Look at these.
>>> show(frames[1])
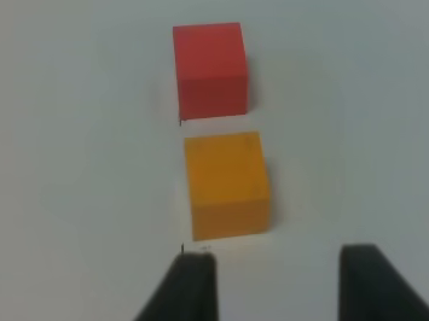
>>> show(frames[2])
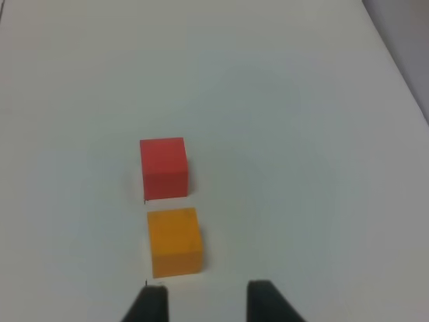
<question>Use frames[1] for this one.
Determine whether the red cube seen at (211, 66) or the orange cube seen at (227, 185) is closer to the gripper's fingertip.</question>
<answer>The orange cube.</answer>
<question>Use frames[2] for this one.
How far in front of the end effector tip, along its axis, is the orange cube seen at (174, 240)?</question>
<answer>21.8cm.</answer>
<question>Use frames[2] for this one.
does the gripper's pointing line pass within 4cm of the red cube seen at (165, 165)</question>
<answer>No.</answer>
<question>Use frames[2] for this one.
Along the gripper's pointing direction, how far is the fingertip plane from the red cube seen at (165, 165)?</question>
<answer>28.1cm.</answer>
